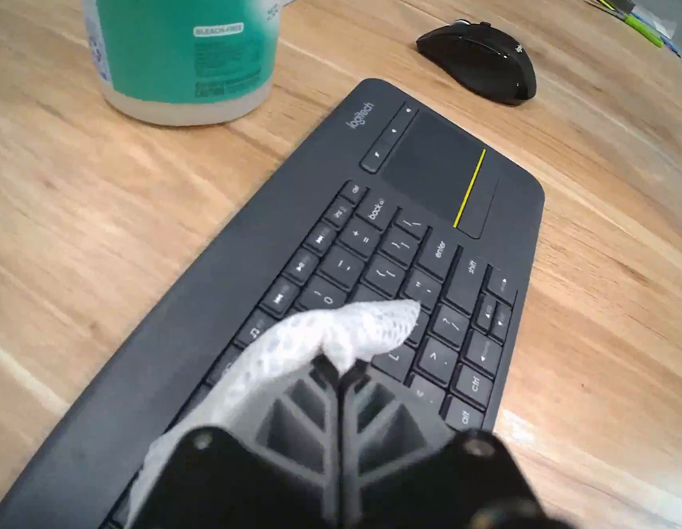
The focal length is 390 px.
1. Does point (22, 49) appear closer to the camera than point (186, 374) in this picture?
No.
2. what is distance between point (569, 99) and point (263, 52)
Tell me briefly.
Looks like 30.7 centimetres.
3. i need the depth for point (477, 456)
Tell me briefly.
Close to 7.1 centimetres.
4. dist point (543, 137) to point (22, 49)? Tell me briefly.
Close to 38.8 centimetres.
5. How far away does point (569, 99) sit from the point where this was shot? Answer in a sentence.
It's about 34.8 centimetres away.
